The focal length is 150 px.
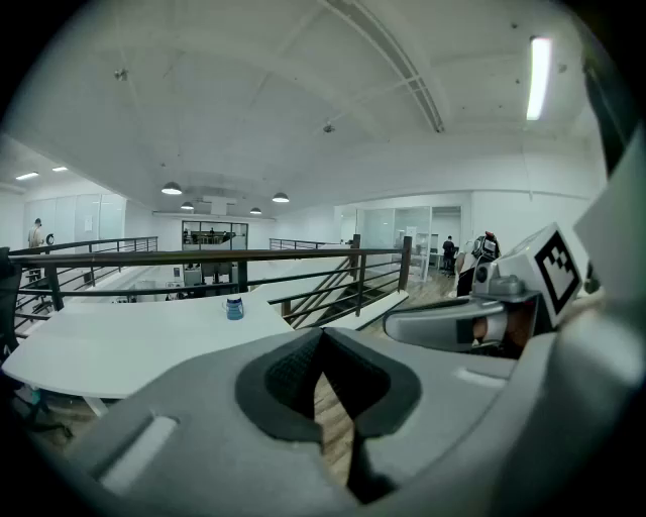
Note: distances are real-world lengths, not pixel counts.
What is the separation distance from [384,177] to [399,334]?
14.026 ft

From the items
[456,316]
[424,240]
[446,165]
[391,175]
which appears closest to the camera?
[456,316]

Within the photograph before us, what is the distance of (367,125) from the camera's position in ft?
8.94

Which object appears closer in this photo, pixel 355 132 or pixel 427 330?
pixel 427 330

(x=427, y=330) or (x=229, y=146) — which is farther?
(x=229, y=146)

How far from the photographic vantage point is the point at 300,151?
3762 mm

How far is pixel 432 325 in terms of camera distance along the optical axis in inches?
4.01

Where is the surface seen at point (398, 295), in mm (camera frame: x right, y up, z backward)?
(1585, -829, -2964)

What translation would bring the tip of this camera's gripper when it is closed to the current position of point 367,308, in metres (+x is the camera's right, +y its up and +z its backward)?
(0.709, -0.783, -2.191)

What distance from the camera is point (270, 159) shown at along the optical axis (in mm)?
3991

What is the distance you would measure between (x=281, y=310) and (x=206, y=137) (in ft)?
14.76

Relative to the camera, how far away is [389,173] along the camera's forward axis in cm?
340.9

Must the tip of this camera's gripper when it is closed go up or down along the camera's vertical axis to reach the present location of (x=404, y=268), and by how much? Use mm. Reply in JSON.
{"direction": "down", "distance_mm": 215}

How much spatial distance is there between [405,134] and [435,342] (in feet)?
14.58

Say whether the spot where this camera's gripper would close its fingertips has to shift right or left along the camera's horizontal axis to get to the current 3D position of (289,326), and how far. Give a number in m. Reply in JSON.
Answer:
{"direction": "left", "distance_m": 0.152}

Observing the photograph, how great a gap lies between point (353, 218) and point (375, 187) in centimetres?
177.6

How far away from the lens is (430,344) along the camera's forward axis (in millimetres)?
104

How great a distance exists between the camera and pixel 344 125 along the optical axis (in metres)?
2.80

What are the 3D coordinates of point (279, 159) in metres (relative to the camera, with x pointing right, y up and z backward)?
(-1.306, 2.904, -4.012)

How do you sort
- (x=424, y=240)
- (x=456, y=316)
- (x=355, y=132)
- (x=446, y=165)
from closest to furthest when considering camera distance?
(x=456, y=316), (x=446, y=165), (x=355, y=132), (x=424, y=240)

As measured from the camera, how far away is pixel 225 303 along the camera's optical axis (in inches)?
28.87

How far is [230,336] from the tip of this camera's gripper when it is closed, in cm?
57.7

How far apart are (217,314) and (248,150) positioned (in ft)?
15.10

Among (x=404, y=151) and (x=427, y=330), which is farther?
(x=404, y=151)

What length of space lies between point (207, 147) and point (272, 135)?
6.014 feet

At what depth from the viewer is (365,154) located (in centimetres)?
357.3

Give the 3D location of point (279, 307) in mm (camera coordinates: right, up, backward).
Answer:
(-881, -1038, -2917)
